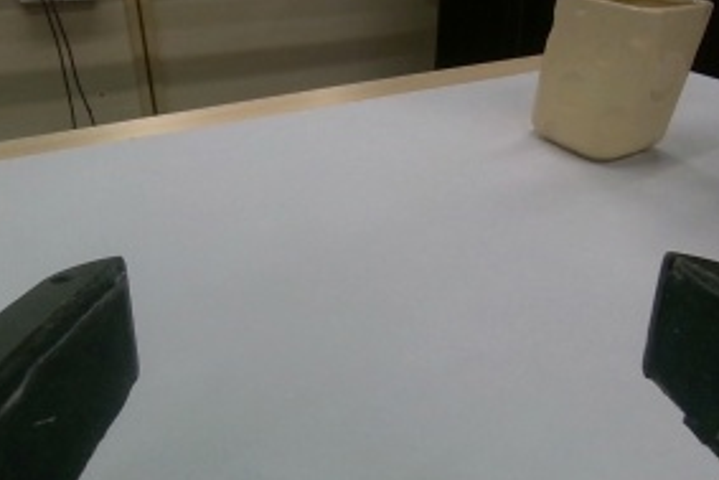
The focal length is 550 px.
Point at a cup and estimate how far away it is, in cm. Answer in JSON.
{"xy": [628, 29], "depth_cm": 35.2}
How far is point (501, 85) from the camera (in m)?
0.55
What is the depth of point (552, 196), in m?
0.36
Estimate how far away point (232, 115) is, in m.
0.52
